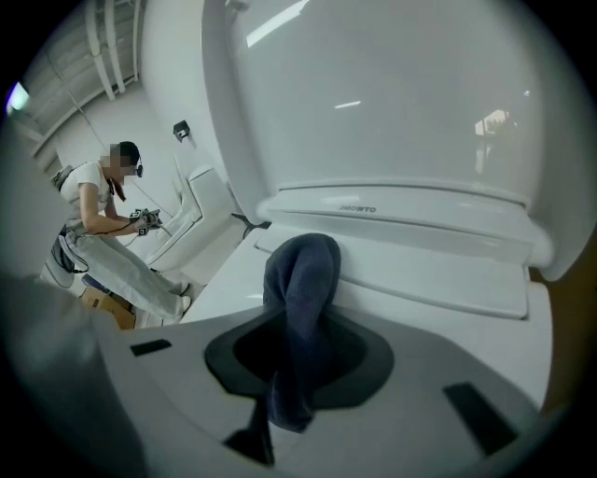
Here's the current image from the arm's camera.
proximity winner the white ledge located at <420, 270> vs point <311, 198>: the white ledge located at <420, 270>
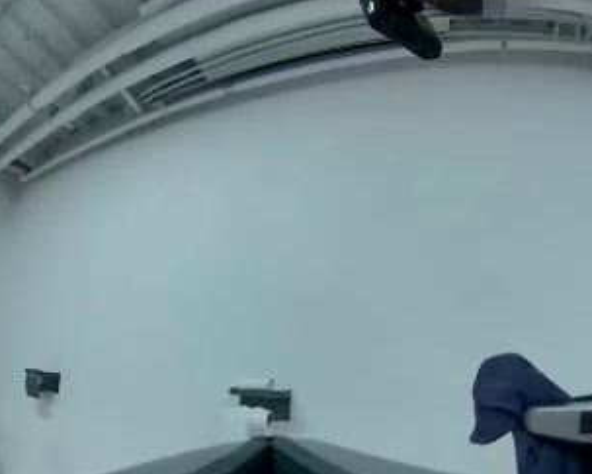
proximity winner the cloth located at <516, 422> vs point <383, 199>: the cloth located at <516, 422>
